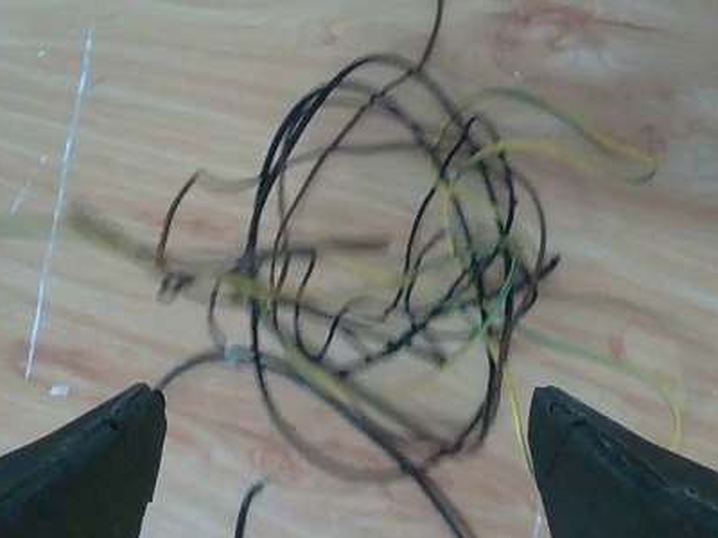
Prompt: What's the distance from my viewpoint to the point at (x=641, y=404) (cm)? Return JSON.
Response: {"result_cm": 24.3}

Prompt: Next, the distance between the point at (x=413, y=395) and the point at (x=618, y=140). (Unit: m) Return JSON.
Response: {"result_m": 0.121}

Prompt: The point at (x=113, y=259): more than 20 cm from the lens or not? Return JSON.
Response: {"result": true}

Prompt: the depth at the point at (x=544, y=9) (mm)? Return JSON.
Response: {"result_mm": 274}

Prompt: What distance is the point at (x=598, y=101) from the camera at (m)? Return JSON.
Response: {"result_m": 0.263}

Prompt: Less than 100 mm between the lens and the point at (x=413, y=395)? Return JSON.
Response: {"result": false}

